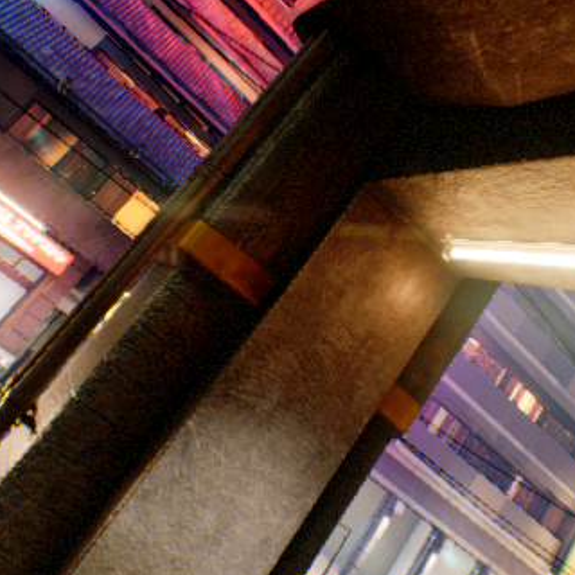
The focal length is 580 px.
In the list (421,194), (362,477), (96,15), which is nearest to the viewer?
(421,194)

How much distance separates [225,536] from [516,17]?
473 centimetres

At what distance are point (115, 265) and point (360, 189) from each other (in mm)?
2590

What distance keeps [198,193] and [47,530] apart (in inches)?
124

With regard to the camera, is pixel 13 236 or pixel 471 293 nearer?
pixel 471 293

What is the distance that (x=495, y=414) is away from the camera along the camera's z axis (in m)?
23.8

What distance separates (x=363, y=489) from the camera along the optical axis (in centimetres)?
3087

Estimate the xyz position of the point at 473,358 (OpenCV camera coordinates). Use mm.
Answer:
(8136, 2962, 25231)

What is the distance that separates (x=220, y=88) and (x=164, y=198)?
4895 mm

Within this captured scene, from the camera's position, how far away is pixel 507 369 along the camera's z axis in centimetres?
2581

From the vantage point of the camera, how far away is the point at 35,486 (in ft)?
16.6

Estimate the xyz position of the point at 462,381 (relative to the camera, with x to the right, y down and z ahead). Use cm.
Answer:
(695, 360, 2299)

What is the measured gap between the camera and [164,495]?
5060mm

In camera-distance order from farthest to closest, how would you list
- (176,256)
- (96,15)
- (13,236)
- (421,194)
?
(96,15), (13,236), (176,256), (421,194)

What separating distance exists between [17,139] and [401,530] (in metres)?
27.2

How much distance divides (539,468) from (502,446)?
245 cm

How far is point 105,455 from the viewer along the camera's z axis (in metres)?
5.21

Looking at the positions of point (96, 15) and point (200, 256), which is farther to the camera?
point (96, 15)

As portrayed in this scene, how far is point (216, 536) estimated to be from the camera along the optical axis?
17.3 feet

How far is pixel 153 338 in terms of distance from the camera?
5.30 m

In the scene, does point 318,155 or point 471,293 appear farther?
point 471,293

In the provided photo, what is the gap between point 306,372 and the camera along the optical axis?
215 inches

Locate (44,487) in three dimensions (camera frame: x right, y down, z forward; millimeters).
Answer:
(-2003, 1619, 5074)
